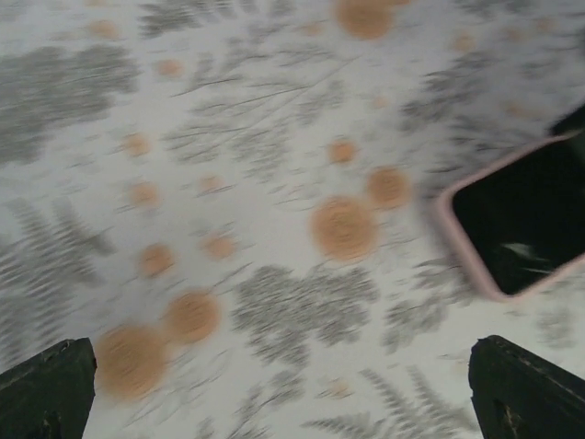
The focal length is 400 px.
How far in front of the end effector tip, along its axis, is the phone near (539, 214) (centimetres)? 16.0cm
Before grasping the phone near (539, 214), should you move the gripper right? Yes
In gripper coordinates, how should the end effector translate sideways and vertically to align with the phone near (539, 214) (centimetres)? Right: 16.6cm, down: 3.4cm
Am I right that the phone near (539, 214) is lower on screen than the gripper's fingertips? No
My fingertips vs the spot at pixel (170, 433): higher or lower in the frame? Higher
